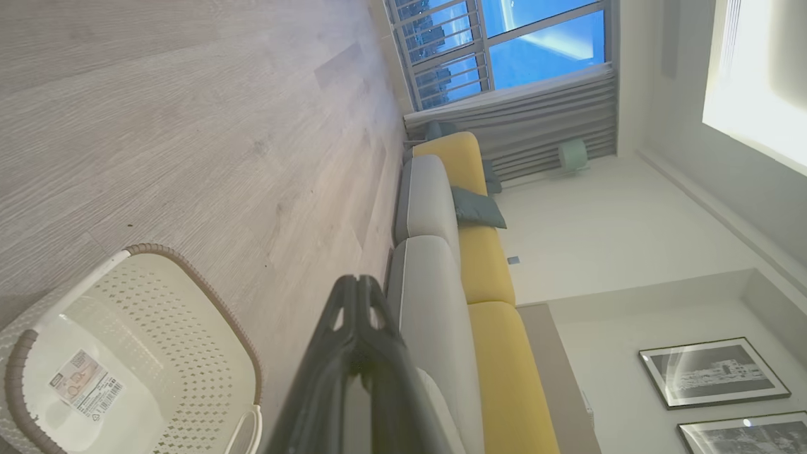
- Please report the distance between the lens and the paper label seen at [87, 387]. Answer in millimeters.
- 432 millimeters
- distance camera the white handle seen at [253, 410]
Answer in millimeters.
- 514 millimeters
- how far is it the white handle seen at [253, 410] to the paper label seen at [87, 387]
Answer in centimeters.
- 21.7 centimeters
